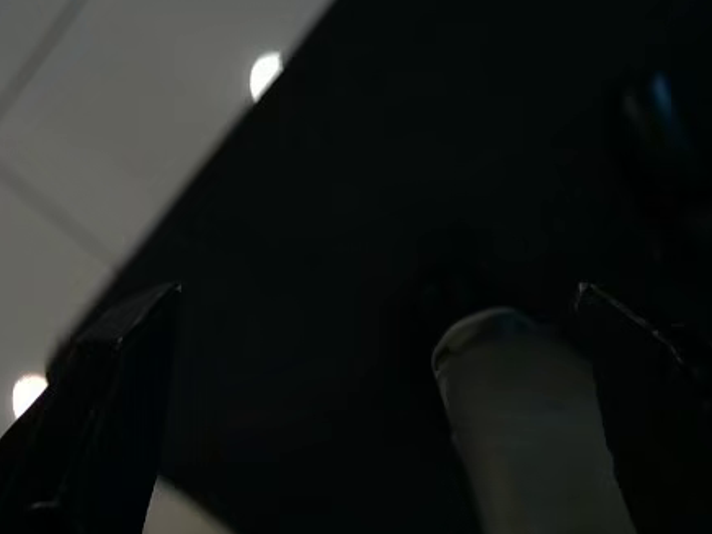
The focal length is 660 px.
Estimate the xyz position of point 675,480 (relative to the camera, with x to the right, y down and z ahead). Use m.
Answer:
(0.038, 0.025, 0.080)

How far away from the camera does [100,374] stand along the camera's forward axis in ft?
0.252

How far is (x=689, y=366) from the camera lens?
79mm

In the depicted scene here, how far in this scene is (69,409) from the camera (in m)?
0.073

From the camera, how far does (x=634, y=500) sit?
9.0cm

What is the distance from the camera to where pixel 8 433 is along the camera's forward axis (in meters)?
0.073

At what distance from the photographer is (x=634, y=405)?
0.298 feet

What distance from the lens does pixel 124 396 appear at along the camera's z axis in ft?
0.260

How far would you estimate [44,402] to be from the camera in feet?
0.241

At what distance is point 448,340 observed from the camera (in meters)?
0.325
